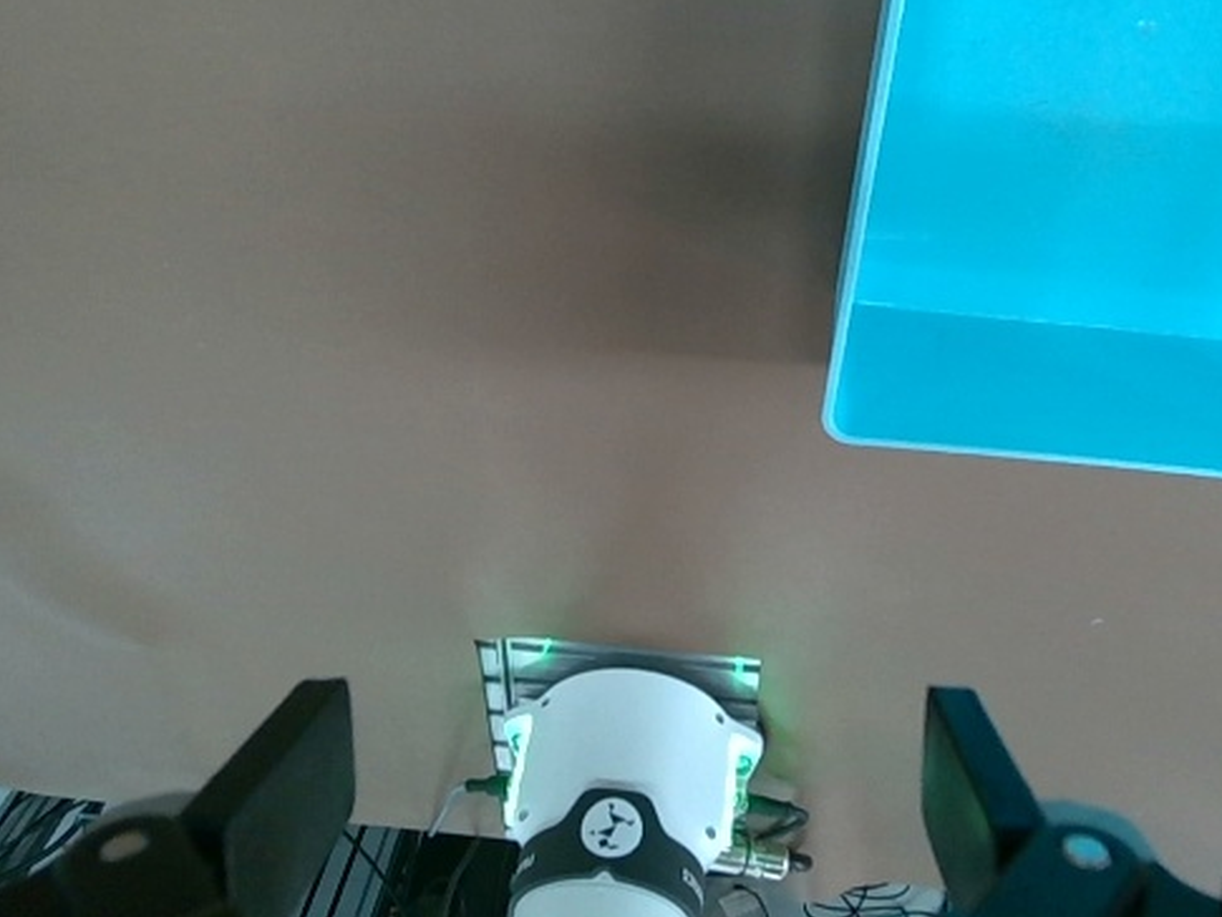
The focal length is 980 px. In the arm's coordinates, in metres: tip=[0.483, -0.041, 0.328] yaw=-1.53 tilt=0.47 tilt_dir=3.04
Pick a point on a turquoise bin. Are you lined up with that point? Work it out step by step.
Turquoise bin: pixel (1185, 200)
Spot straight below the gripper: (729, 90)
Offset right in the picture ~ 0.213 m
Offset up in the picture ~ -0.048 m
Picture right, in the arm's axes = (cos(yaw), sin(yaw)) = (cos(-1.53), sin(-1.53)) = (0.041, -0.999)
Picture up, in the arm's axes = (-sin(yaw), cos(yaw)) = (0.999, 0.041)
Move = offset right * picture right + offset up * picture up = 0.213 * (0.041, -0.999) + (-0.048) * (0.999, 0.041) = (-0.039, -0.215) m
New position = tip + move = (0.483, -0.041) + (-0.039, -0.215) = (0.444, -0.256) m
Length of the move = sqrt((-0.039)**2 + (-0.215)**2) = 0.219 m
Lined up (within 0.02 m)? 0.219 >= 0.02, so no
